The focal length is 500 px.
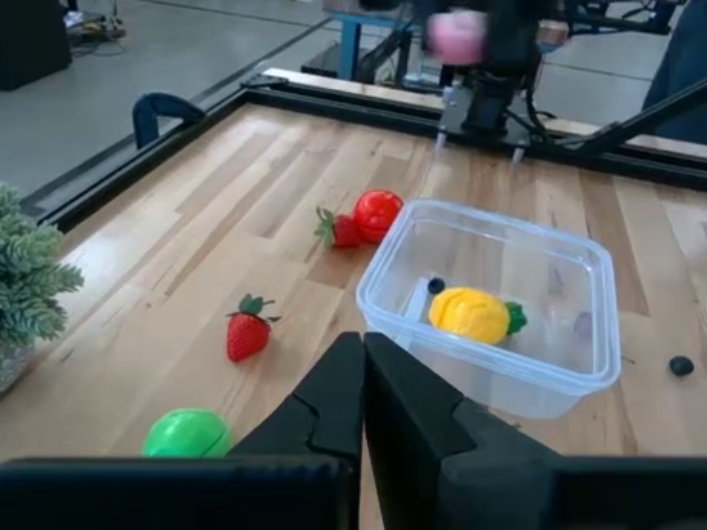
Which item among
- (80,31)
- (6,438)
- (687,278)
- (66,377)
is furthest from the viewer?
(80,31)

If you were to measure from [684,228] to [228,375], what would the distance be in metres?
0.540

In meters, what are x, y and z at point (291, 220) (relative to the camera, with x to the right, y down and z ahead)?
(-0.066, -0.047, 0.523)

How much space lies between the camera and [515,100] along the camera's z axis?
2.459 feet

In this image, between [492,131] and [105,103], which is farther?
[105,103]

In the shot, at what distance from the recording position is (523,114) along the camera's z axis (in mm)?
736

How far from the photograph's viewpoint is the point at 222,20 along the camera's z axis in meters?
4.686

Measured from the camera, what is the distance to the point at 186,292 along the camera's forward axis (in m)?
0.417

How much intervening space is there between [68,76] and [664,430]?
151.78 inches

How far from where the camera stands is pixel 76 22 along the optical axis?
3.560 metres

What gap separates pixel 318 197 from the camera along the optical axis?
0.566 m

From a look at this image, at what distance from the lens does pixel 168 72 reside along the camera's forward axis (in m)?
3.454

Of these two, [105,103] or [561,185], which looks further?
[105,103]

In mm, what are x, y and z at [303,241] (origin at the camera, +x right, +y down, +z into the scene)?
(-50, -23, 494)

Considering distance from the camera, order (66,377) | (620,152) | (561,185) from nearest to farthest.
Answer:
(66,377) < (561,185) < (620,152)

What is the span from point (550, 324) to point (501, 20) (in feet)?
0.807

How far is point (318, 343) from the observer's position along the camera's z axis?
389 millimetres

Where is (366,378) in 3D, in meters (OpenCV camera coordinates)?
(0.002, 0.020, 0.085)

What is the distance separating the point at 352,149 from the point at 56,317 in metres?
0.472

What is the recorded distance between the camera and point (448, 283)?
0.469m

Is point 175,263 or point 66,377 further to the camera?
point 175,263

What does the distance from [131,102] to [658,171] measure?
9.918ft

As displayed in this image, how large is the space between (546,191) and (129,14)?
5191 mm
